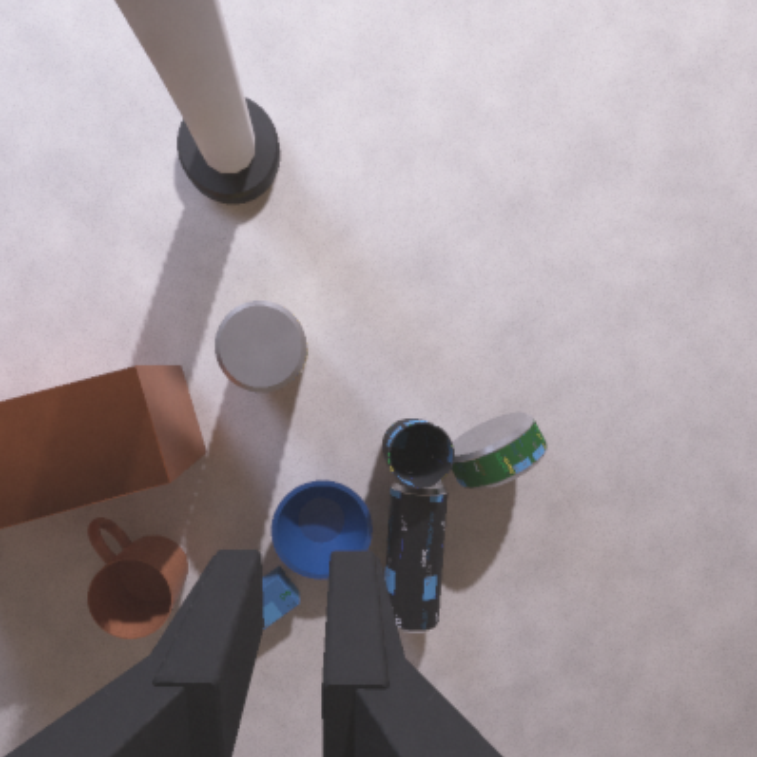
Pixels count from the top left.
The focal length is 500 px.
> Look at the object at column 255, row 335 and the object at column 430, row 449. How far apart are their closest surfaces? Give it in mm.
approx. 93mm
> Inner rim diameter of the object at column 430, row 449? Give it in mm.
approx. 53mm
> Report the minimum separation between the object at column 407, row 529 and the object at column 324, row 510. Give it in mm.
approx. 17mm
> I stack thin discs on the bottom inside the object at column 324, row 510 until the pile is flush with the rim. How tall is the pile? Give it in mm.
approx. 30mm
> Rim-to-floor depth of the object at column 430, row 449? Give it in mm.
approx. 69mm
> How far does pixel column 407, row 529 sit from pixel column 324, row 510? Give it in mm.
approx. 87mm
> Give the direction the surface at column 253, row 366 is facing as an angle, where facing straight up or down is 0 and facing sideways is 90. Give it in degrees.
approx. 0°
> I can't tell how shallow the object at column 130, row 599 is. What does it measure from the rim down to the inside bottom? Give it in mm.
approx. 61mm
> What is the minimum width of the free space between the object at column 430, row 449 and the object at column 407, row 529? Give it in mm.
approx. 8mm
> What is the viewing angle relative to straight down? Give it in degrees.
approx. 8°
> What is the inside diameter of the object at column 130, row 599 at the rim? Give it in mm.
approx. 68mm
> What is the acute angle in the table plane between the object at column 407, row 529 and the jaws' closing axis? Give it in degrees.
approx. 87°
